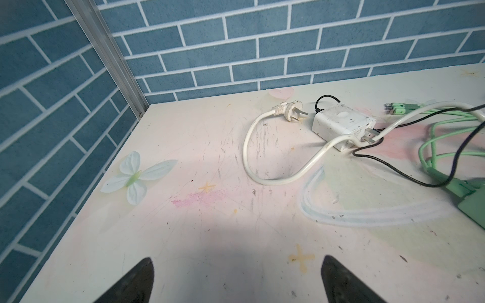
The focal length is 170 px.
Q: What is the fingertip distance to the white square adapter at pixel x=341, y=125? Give it in millimetres. Number only.
A: 222
